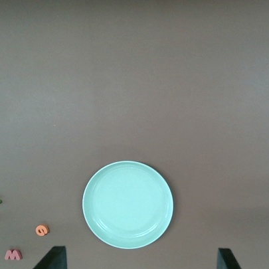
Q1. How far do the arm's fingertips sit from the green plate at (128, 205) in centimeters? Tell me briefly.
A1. The green plate at (128, 205) is 42.4 cm away.

